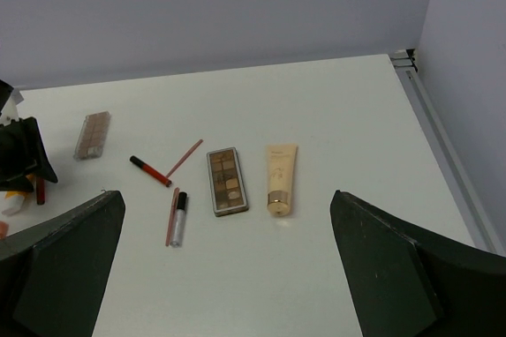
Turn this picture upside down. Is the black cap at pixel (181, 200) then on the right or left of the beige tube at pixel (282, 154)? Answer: right
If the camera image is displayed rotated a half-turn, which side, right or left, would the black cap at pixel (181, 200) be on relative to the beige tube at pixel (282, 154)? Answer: right
